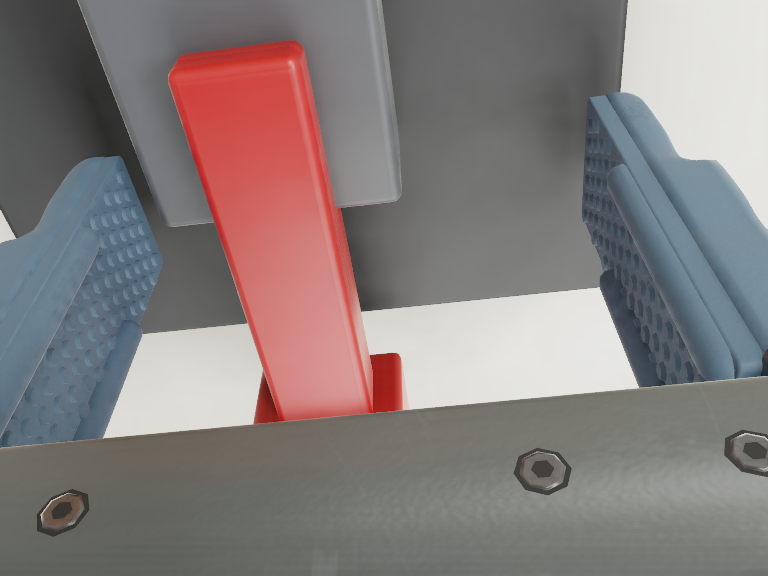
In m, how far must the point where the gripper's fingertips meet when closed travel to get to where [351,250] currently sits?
0.026

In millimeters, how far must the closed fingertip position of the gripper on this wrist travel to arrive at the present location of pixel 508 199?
37

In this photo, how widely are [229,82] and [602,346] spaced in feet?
0.500

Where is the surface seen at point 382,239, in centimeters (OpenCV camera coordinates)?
(0.0, -1.2, 17.3)

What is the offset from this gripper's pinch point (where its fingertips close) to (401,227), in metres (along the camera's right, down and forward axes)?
(0.010, 0.007, 0.019)

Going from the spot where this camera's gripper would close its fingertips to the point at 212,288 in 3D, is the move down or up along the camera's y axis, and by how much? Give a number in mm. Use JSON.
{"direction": "down", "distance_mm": 22}

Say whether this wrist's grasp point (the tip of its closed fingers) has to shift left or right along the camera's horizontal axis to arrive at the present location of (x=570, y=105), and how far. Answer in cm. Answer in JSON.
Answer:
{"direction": "right", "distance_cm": 4.5}

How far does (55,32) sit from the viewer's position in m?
0.141

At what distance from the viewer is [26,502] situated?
0.217ft

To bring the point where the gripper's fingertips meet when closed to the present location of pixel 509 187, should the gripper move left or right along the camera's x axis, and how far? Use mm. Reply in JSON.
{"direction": "right", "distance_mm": 34}

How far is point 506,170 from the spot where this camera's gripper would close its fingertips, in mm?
35

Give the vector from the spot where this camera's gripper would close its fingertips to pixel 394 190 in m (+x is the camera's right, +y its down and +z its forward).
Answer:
(0.007, 0.003, -0.016)

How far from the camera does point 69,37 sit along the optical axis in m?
0.142

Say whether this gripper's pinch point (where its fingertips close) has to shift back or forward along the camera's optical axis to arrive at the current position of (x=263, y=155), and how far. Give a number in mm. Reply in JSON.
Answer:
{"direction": "back", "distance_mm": 30}

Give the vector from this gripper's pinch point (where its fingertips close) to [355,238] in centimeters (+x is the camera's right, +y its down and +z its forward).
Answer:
(-0.2, 1.0, 2.1)

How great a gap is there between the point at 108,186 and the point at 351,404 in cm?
6.9

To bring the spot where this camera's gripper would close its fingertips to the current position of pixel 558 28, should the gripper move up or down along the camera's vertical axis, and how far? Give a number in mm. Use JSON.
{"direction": "up", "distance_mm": 30}

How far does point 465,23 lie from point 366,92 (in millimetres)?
32

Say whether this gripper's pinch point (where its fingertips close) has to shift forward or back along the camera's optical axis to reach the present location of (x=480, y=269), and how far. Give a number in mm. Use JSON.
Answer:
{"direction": "forward", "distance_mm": 27}

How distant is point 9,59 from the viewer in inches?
5.69
